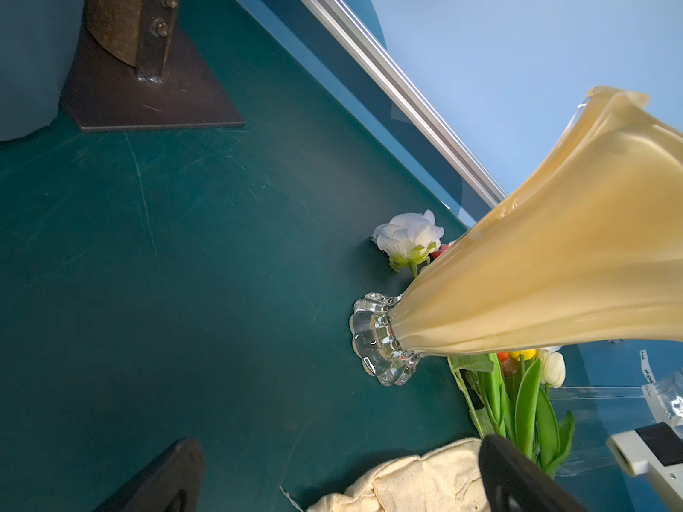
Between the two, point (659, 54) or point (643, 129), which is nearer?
point (643, 129)

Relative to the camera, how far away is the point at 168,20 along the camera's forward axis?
0.22 metres

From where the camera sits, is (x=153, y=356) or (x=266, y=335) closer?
(x=153, y=356)

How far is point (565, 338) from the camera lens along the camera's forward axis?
16.7cm

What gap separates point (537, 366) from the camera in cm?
32.2

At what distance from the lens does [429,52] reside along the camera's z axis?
0.44 meters

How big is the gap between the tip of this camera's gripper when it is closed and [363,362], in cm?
16.1

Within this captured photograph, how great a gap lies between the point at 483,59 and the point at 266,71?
31.6 centimetres

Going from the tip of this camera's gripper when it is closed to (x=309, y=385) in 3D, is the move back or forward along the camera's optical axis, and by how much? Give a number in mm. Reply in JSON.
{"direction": "forward", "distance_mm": 119}

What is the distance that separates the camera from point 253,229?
0.24m

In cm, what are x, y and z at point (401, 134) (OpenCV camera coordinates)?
(10.0, -18.5, 48.1)

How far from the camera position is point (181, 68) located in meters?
0.27

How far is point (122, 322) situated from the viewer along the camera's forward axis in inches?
6.28

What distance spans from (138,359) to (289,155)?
0.22m

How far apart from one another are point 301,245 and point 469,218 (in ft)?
1.43

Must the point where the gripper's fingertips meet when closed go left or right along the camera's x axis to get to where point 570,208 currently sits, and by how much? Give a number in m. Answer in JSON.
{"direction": "right", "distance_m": 0.110}

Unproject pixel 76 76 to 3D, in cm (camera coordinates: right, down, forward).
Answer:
(-18.2, -11.5, 20.6)

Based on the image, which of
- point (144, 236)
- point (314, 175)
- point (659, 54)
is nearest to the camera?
point (144, 236)

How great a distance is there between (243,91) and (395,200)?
0.22 m

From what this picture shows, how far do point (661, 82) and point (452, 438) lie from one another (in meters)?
0.55

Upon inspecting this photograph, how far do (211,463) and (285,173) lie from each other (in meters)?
0.23

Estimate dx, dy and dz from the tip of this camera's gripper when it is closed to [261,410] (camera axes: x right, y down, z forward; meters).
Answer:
(-0.053, 0.039, 0.091)

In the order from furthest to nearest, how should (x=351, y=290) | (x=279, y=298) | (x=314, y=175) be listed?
(x=314, y=175), (x=351, y=290), (x=279, y=298)

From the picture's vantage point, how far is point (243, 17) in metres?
0.37

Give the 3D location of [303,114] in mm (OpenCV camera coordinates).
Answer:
(-46, -159, 359)

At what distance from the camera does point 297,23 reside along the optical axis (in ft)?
1.32

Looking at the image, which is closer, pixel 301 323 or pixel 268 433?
pixel 268 433
